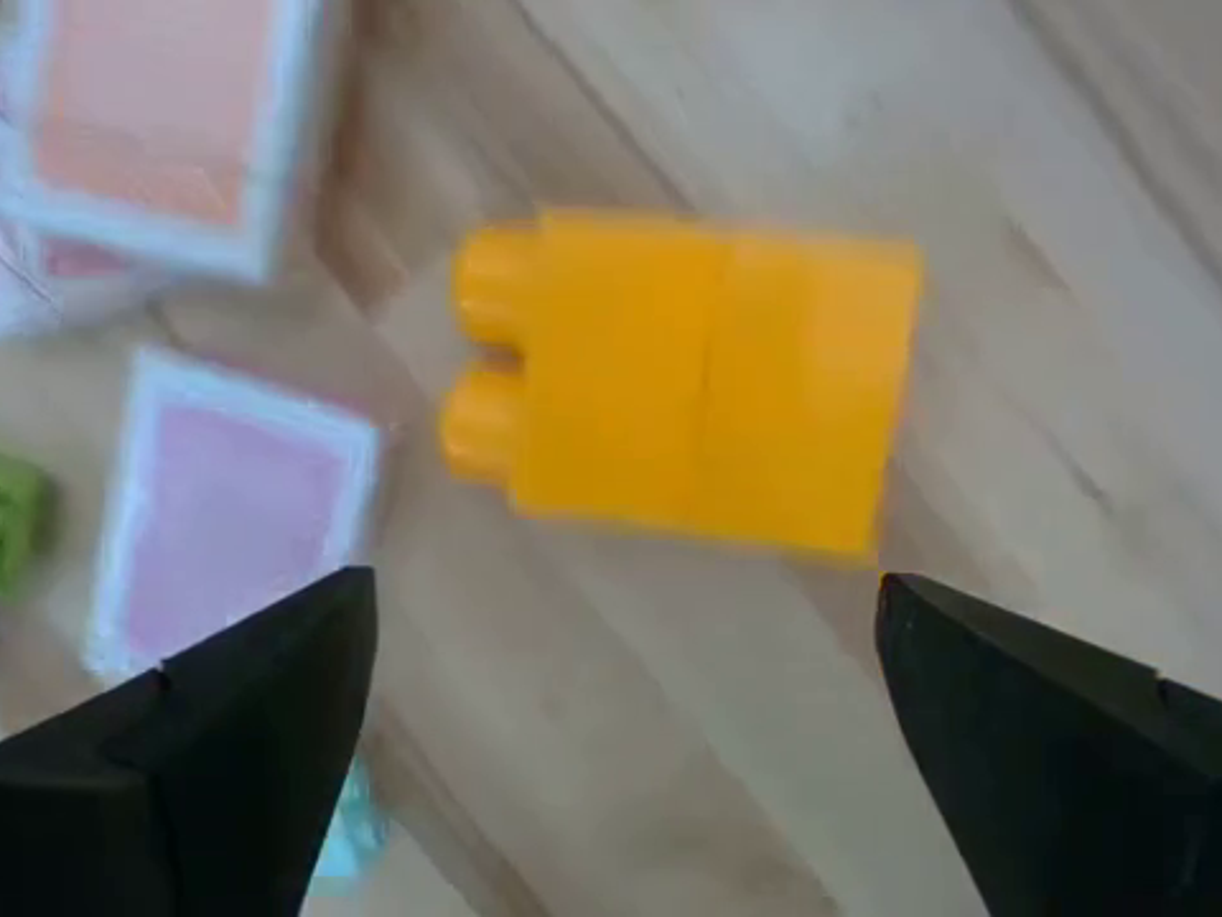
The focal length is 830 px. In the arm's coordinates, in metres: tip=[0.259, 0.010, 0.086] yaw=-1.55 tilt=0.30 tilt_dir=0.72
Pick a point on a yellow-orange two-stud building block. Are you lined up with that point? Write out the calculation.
Yellow-orange two-stud building block: pixel (691, 408)
Going straight down, the gripper lands at: (666, 509)
Error right in the picture ~ 0.004 m
Error up in the picture ~ 0.021 m
Picture right, in the arm's axes = (cos(yaw), sin(yaw)) = (cos(-1.55), sin(-1.55)) = (0.021, -1.000)
Picture up, in the arm's axes = (-sin(yaw), cos(yaw)) = (1.000, 0.021)
Move = error right * picture right + error up * picture up = 0.004 * (0.021, -1.000) + 0.021 * (1.000, 0.021) = (0.021, -0.004) m
Goal = tip + move = (0.259, 0.010) + (0.021, -0.004) = (0.280, 0.006) m
Length of the move = sqrt(0.021**2 + (-0.004)**2) = 0.021 m
Lined up (within 0.02 m)? 0.021 >= 0.02, so no
